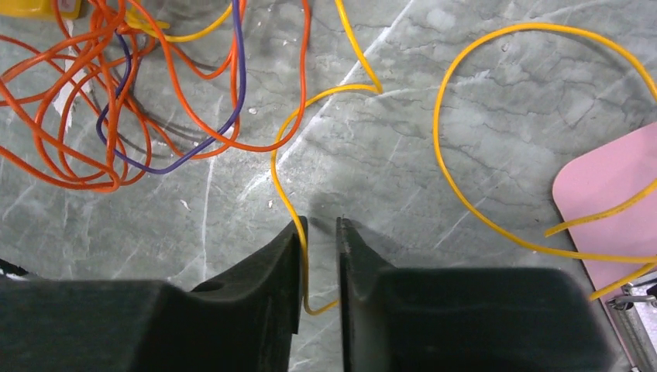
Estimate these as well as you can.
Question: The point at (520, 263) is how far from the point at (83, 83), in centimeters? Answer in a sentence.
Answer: The point at (83, 83) and the point at (520, 263) sit about 21.3 cm from each other.

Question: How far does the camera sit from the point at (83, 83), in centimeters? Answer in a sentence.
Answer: The camera is separated from the point at (83, 83) by 15.3 cm.

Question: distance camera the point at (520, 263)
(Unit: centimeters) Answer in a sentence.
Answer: In this image, the depth of the point at (520, 263) is roughly 14.6 cm.

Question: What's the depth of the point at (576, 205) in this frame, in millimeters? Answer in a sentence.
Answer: Relative to the camera, the point at (576, 205) sits at a depth of 130 mm.

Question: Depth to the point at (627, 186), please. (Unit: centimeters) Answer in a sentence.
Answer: The z-distance from the camera to the point at (627, 186) is 12.5 cm.

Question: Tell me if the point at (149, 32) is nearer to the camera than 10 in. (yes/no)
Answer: Yes.

